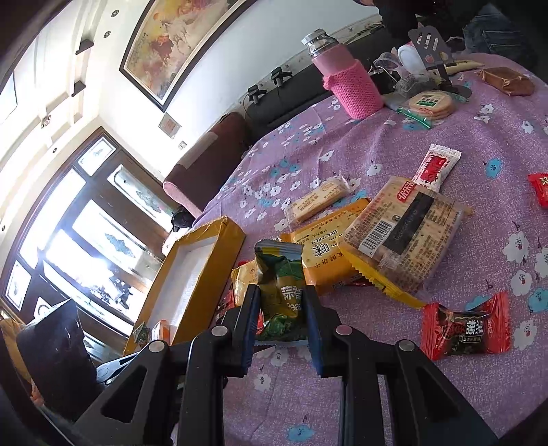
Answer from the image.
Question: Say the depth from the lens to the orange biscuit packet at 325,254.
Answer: approximately 16.6 cm

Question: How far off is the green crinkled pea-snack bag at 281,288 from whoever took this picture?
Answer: approximately 11.5 cm

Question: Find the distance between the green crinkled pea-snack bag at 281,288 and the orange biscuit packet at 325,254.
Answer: approximately 6.5 cm

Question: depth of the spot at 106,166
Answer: approximately 238.0 cm

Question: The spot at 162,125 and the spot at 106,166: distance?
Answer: approximately 131.5 cm

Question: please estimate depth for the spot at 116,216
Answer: approximately 247.2 cm

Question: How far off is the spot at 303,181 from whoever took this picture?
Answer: approximately 31.7 cm

